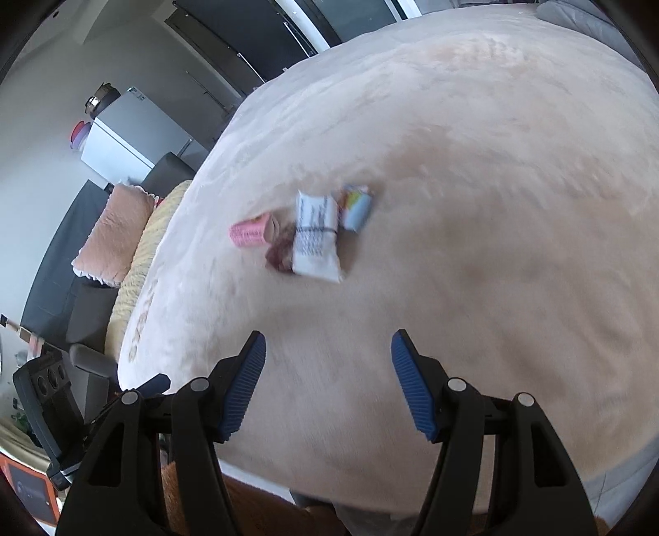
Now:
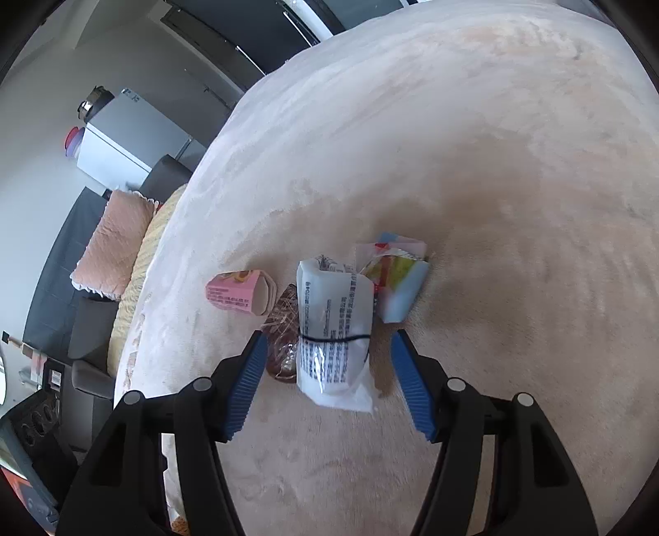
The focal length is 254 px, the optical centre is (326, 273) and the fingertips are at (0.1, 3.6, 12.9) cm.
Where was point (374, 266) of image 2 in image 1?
[339, 199]
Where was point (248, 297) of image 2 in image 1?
[261, 230]
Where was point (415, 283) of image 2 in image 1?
[363, 206]
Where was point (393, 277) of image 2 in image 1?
[349, 202]
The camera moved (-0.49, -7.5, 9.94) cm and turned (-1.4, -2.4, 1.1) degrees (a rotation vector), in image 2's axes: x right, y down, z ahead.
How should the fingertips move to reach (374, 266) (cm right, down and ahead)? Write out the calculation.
Same point in image 1: (339, 199)
Lens distortion: small
With the camera's turn undone = (339, 199) rotated by (1.4, 2.4, -1.1) degrees = (348, 192)
Shift in y = 192 - 266 = -74 px
Pixels from centre = 192 - 273 = -81 px
Depth = (focal length * move down - pixels from centre * move ahead) / shift = (254 * (-7.5) - (-81) * 9.94) / (-74) = (-1905 - (-805.14)) / (-74) = -1099.86 / (-74) = 14.9 cm
Right of the camera = (x - centre x) * depth / focal length = (374 - 326) * 14.9 / 254 = 2.8 cm
Down from the camera = (y - centre y) * depth / focal length = (266 - 273) * 14.9 / 254 = -0.4 cm
Offset = (right, down, depth) - fingertips = (2.8, -0.4, 14.9) - (0.1, 3.6, 12.9) = (2.7, -4.0, 2.0) cm
Would closing now pinch that exact spot? no
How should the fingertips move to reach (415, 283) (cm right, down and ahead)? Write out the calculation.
Same point in image 1: (363, 206)
Lens distortion: small
With the camera's turn undone = (363, 206) rotated by (1.4, 2.4, -1.1) degrees = (373, 198)
Shift in y = 198 - 283 = -85 px
Pixels from centre = 198 - 273 = -75 px
Depth = (focal length * move down - pixels from centre * move ahead) / shift = (254 * (-7.5) - (-75) * 9.94) / (-85) = (-1905 - (-745.5)) / (-85) = -1159.5 / (-85) = 13.6 cm
Right of the camera ≈ 5.0 cm
Down from the camera ≈ 0.5 cm
Offset = (right, down, depth) - fingertips = (5.0, 0.5, 13.6) - (0.1, 3.6, 12.9) = (4.9, -3.1, 0.7) cm
Would closing now pinch that exact spot? no
